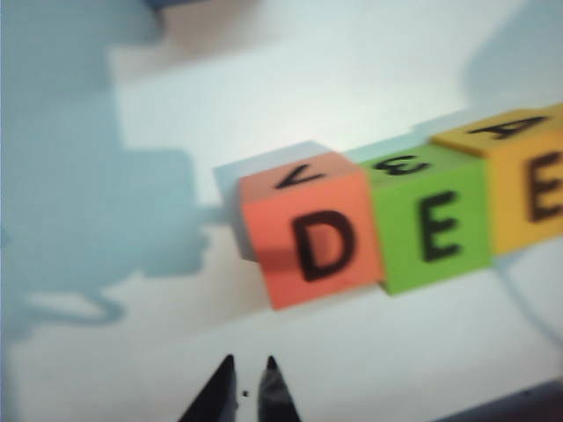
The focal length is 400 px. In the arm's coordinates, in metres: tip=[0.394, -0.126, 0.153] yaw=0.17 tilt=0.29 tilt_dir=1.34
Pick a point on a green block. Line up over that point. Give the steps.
Green block: pixel (428, 188)
Where the gripper would land: (245, 231)
Error right in the image ≈ 0.073 m
Error up in the image ≈ 0.033 m
Image right, in the arm's axes = (cos(yaw), sin(yaw)) = (cos(0.17), sin(0.17)) = (0.986, 0.169)
Image up, in the arm's axes = (-sin(yaw), cos(yaw)) = (-0.169, 0.986)
Move = error right * image right + error up * image up = 0.073 * (0.986, 0.169) + 0.033 * (-0.169, 0.986) = (0.066, 0.045) m
Goal = tip + move = (0.394, -0.126) + (0.066, 0.045) = (0.460, -0.081) m
Length of the move = sqrt(0.066^2 + 0.045^2) = 0.080 m
Lined up before moving (within 0.02 m)? 0.080 >= 0.02, so no
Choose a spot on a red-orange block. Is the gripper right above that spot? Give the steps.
Red-orange block: pixel (305, 207)
Where the gripper would land: (245, 231)
Error right in the image ≈ 0.024 m
Error up in the image ≈ 0.025 m
Image right, in the arm's axes = (cos(yaw), sin(yaw)) = (cos(0.17), sin(0.17)) = (0.986, 0.169)
Image up, in the arm's axes = (-sin(yaw), cos(yaw)) = (-0.169, 0.986)
Move = error right * image right + error up * image up = 0.024 * (0.986, 0.169) + 0.025 * (-0.169, 0.986) = (0.019, 0.029) m
Goal = tip + move = (0.394, -0.126) + (0.019, 0.029) = (0.413, -0.097) m
Length of the move = sqrt(0.019^2 + 0.029^2) = 0.035 m
Lined up (within 0.02 m)? 0.035 >= 0.02, so no
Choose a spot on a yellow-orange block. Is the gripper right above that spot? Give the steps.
Yellow-orange block: pixel (519, 141)
Where the gripper would land: (245, 231)
Error right in the image ≈ 0.108 m
Error up in the image ≈ 0.052 m
Image right, in the arm's axes = (cos(yaw), sin(yaw)) = (cos(0.17), sin(0.17)) = (0.986, 0.169)
Image up, in the arm's axes = (-sin(yaw), cos(yaw)) = (-0.169, 0.986)
Move = error right * image right + error up * image up = 0.108 * (0.986, 0.169) + 0.052 * (-0.169, 0.986) = (0.098, 0.070) m
Goal = tip + move = (0.394, -0.126) + (0.098, 0.070) = (0.492, -0.056) m
Length of the move = sqrt(0.098^2 + 0.070^2) = 0.120 m
Lined up (within 0.02 m)? 0.120 >= 0.02, so no
